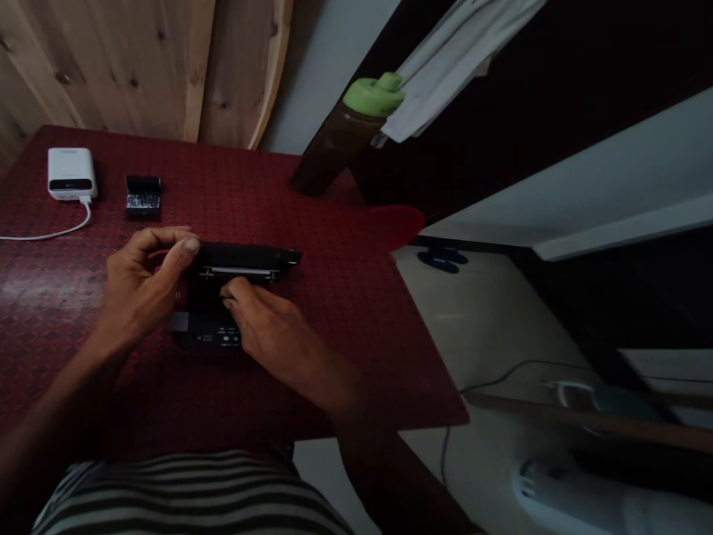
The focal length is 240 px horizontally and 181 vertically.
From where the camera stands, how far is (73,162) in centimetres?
23.3

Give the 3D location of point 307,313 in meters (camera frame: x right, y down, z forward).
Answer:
(-0.068, 0.096, 0.393)

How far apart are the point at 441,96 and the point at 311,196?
455 millimetres

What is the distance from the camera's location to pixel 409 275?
73.56 inches

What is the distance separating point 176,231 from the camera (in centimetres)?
17.4

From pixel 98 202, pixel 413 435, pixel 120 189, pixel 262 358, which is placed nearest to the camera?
pixel 262 358

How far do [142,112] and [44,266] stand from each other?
56.0 cm

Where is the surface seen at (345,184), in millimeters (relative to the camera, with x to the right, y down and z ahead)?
(-24, -261, 634)

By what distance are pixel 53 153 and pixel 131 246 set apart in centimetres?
39.1

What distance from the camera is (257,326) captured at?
0.184 meters

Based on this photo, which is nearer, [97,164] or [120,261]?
[120,261]

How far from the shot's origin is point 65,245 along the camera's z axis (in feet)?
0.667

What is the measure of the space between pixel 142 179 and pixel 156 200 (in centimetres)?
5.9

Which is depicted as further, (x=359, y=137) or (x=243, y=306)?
(x=359, y=137)

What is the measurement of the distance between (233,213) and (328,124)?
0.809 ft

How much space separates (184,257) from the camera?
158mm

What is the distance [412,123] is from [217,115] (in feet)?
1.668

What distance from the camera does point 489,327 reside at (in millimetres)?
2040

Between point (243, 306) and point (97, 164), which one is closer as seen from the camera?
point (243, 306)

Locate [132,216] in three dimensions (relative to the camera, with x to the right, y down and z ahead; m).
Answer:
(-0.342, -0.117, 0.285)

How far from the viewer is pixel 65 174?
0.219 metres

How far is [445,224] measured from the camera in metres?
1.774

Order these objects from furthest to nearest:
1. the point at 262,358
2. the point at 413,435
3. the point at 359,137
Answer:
the point at 413,435
the point at 359,137
the point at 262,358
